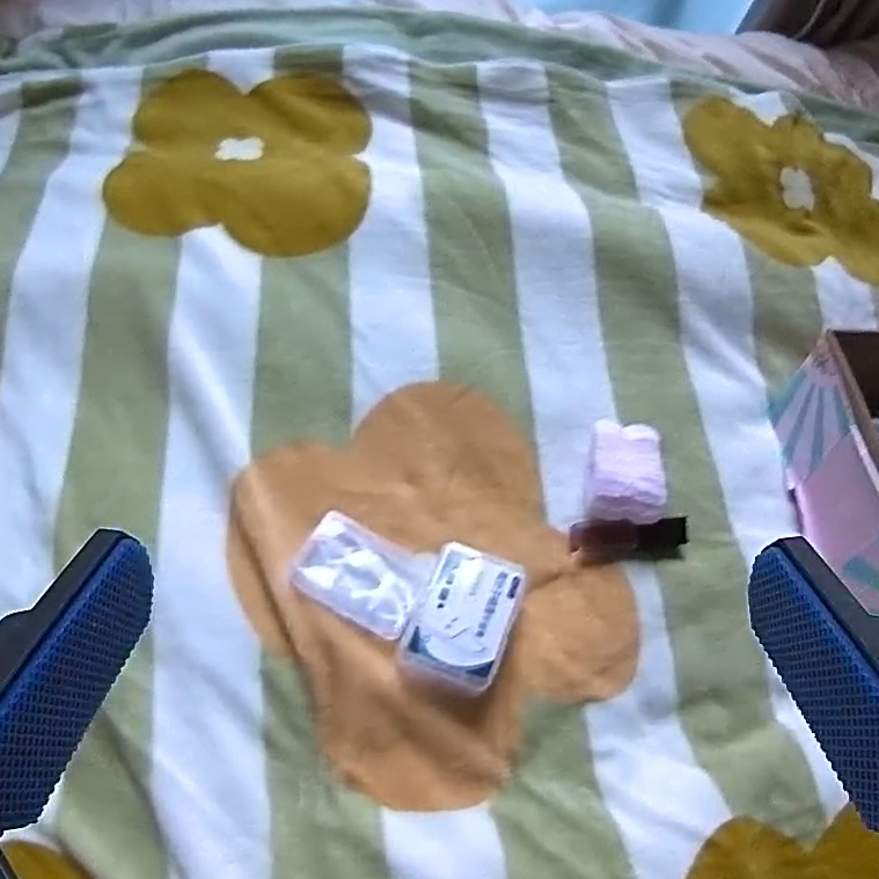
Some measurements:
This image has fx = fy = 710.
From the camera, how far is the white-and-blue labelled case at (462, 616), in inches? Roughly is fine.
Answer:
17 in.
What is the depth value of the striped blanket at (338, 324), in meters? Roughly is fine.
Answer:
0.55 m or so.
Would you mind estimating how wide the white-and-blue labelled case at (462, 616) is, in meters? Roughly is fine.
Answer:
About 0.06 m, judging by the image.
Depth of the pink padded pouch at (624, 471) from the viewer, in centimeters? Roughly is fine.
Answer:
I'd estimate 49 cm.
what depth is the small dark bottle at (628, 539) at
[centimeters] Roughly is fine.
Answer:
The depth is 48 cm.
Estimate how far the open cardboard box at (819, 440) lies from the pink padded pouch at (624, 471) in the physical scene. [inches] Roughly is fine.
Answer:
About 6 in.
